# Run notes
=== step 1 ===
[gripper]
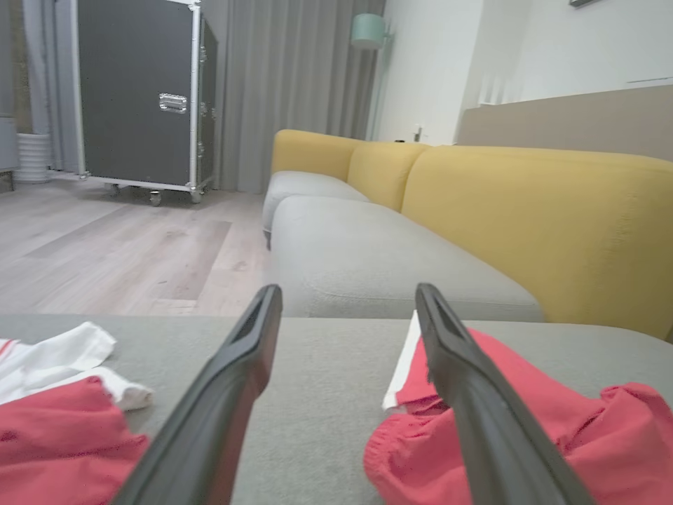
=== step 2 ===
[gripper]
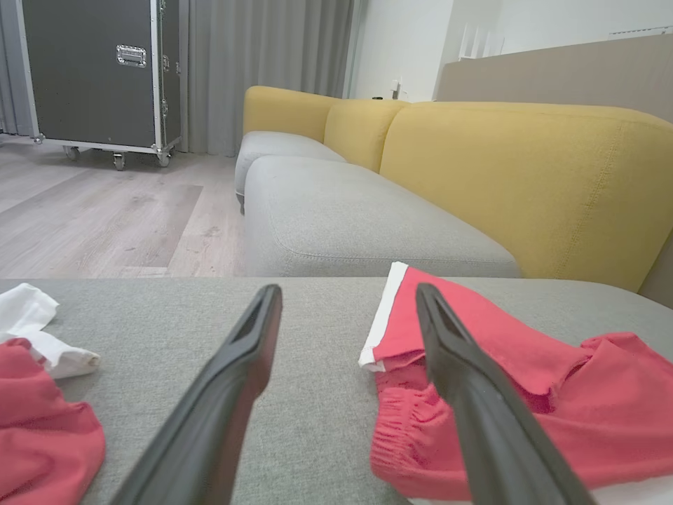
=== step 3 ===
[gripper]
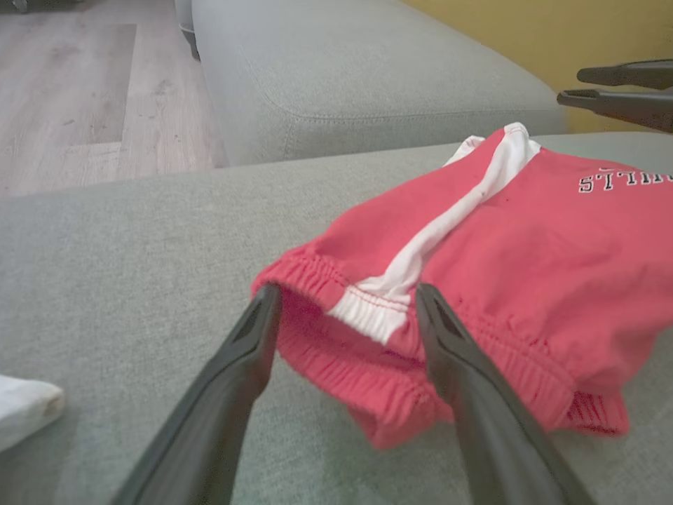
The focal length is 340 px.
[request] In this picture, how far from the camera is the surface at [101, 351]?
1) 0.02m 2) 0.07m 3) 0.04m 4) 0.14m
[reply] 4)
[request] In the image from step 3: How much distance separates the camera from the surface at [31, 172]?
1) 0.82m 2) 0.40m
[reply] 1)
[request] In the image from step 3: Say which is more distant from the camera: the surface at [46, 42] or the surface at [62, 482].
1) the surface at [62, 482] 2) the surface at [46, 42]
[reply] 2)
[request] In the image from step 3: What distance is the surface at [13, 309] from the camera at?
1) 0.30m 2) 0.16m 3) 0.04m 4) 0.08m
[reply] 2)
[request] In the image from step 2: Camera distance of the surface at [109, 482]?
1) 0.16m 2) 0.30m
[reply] 1)
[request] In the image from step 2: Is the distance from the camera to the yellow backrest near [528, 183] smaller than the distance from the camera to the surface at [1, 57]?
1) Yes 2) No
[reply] 1)
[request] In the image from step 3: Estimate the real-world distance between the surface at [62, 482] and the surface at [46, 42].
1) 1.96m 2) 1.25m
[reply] 1)
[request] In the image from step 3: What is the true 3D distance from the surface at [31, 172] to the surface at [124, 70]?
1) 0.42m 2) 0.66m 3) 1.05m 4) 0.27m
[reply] 2)
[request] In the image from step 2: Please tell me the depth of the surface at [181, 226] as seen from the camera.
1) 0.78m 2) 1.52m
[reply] 2)
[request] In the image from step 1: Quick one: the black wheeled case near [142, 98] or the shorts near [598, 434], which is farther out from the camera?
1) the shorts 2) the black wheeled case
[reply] 2)
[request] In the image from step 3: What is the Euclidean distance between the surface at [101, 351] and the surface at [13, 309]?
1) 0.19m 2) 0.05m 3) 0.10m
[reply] 2)
